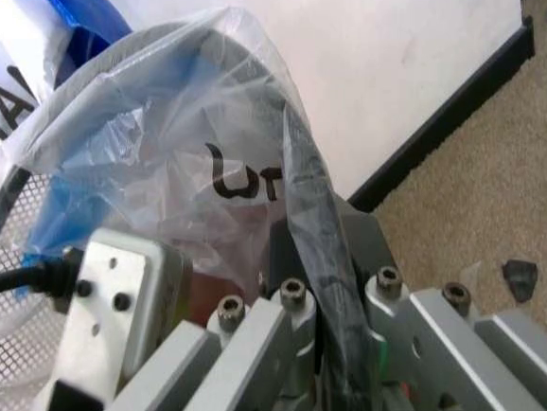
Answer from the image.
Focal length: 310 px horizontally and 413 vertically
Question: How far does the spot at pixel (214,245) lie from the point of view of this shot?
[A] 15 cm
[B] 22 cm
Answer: [A]

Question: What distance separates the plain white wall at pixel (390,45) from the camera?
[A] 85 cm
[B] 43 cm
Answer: [B]

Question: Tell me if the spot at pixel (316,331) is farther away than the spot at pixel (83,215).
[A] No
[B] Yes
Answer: [A]

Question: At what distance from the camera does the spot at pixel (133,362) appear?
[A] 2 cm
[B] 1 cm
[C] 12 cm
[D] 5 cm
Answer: [C]

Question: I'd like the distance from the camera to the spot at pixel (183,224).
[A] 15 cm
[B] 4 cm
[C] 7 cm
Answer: [A]

